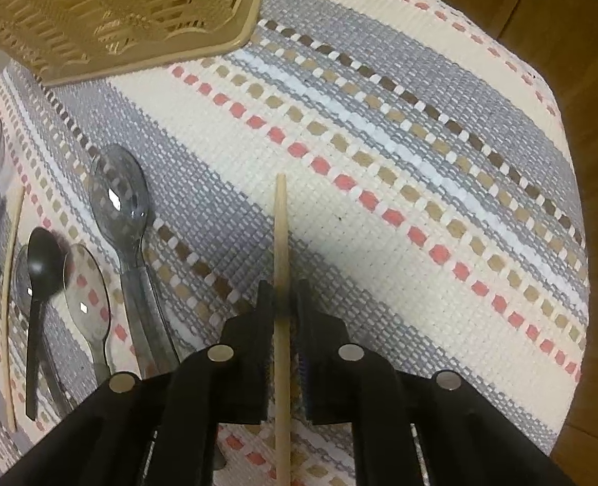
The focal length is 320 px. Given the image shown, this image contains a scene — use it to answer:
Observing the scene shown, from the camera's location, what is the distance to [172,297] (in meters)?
0.139

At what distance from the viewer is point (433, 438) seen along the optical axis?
2.26 inches

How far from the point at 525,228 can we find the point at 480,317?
48 mm

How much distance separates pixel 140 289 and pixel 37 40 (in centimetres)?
17.1

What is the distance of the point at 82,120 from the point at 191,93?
0.083 m

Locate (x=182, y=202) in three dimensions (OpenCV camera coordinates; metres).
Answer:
(-0.056, -0.019, 0.144)

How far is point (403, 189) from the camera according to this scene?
132 millimetres

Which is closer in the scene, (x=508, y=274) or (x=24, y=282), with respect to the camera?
(x=508, y=274)

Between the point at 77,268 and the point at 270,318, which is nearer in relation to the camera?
the point at 270,318

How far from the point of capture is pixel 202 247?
140 millimetres

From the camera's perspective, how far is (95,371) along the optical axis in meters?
0.139

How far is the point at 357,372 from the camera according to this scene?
7.3 centimetres

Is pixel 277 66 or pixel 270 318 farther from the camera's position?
pixel 277 66

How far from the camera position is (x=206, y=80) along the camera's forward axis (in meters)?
0.151

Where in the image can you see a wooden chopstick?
(281, 294)

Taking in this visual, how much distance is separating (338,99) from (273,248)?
0.255 ft

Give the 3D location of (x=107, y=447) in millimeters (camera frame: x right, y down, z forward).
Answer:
(-39, 44, 47)

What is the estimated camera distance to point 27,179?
6.35 inches
